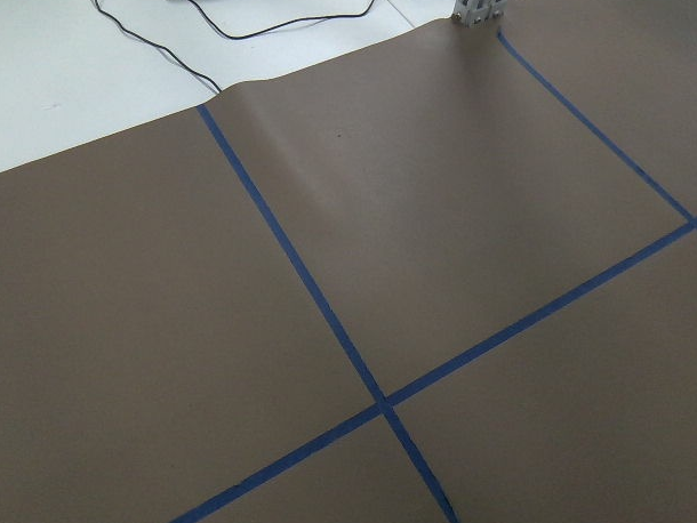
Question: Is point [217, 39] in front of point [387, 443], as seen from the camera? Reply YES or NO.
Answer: NO.

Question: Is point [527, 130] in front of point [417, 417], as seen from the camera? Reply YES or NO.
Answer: NO.

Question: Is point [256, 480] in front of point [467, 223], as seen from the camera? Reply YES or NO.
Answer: YES.

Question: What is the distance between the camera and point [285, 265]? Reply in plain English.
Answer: The camera is 20.3 inches from point [285, 265].

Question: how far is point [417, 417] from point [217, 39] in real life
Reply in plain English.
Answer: About 26.3 inches, straight-line.

